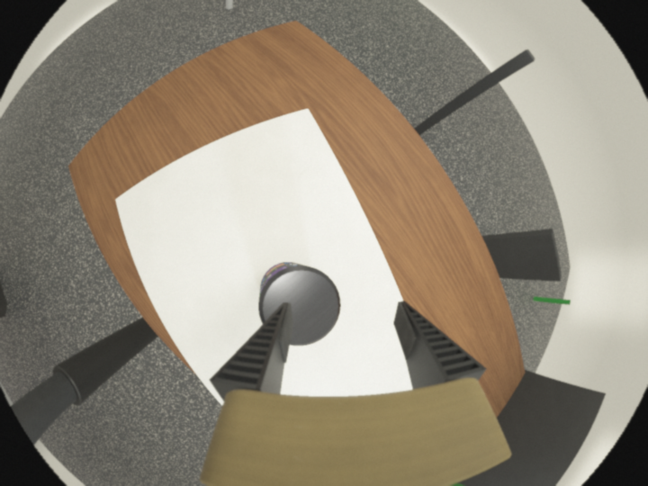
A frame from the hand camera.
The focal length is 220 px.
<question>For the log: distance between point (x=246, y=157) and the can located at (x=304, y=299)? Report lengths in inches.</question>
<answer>8.5 inches</answer>
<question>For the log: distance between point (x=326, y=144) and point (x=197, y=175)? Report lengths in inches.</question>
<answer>7.7 inches</answer>
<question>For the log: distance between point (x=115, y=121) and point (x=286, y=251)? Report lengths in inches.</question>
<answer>15.4 inches</answer>
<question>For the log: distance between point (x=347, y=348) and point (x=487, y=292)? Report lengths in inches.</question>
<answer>14.2 inches</answer>
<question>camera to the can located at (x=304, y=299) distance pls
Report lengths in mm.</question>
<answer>183 millimeters</answer>
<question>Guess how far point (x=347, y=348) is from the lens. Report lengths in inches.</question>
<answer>12.0 inches</answer>
